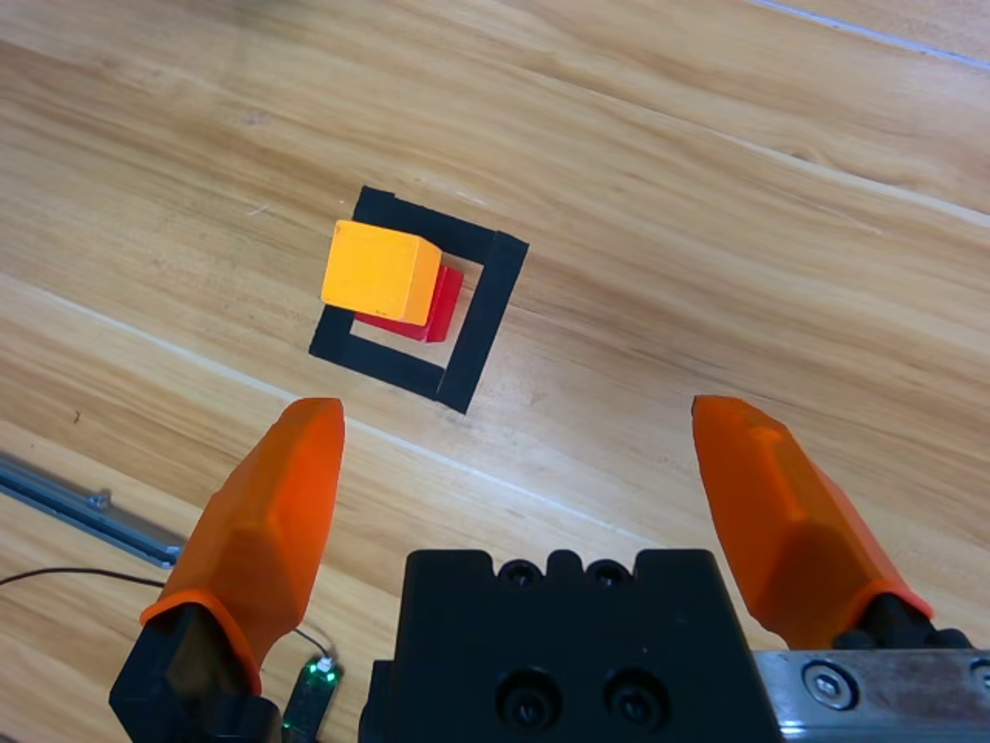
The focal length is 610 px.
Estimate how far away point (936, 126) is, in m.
0.299
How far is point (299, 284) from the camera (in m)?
0.359
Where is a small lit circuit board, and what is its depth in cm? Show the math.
Position in the image: (313, 684)
Opposite edges: (293, 691), (329, 705)
Size in the image = √((329 − 293)² + (705 − 691)²) = 39 px
Actual size ≈ 2.4 cm
Depth = focal length × actual size ÷ size in the image = 610 × 2.4 ÷ 39 = 37.5 cm
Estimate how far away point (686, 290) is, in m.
0.325
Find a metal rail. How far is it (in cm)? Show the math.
Position in the image: (78, 513)
Opposite edges: (79, 527), (96, 491)
Size in the image = √((96 − 79)² + (527 − 491)²) = 40 px
Actual size ≈ 2.4 cm
Depth = focal length × actual size ÷ size in the image = 610 × 2.4 ÷ 40 = 36.6 cm
